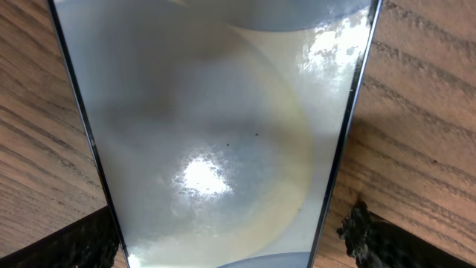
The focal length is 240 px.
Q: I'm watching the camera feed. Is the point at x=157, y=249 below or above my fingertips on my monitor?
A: below
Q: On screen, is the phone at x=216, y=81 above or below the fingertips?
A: above
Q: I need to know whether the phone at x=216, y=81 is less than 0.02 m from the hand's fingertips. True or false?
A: false
